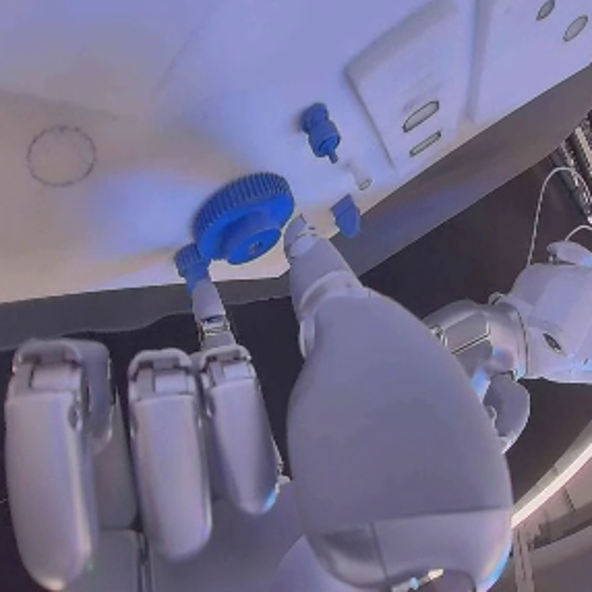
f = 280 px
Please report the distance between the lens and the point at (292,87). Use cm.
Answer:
10.2 centimeters
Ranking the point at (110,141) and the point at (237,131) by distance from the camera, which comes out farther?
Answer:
the point at (237,131)
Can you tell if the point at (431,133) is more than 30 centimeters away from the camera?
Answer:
no
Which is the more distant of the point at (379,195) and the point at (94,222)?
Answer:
the point at (379,195)
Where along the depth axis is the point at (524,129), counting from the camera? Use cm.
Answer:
24.2 centimeters
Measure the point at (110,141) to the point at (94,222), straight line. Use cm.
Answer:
4.1 centimeters
